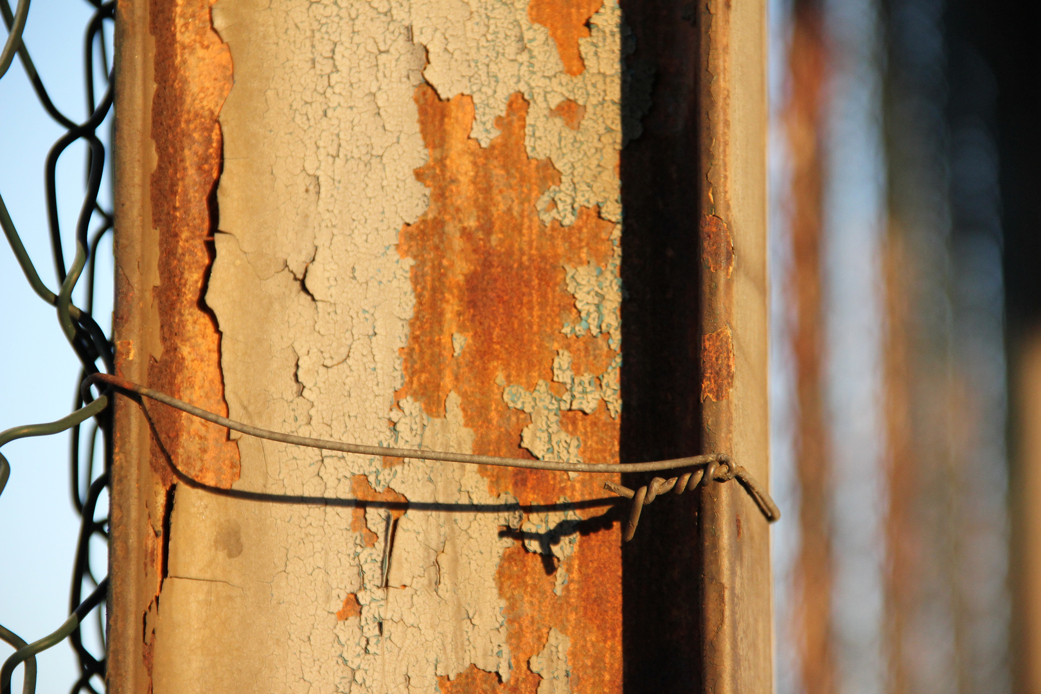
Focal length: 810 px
I want to know how far the twisted wire knot is from the camera. Report lengths in cm.
=> Approximately 9.5 cm.
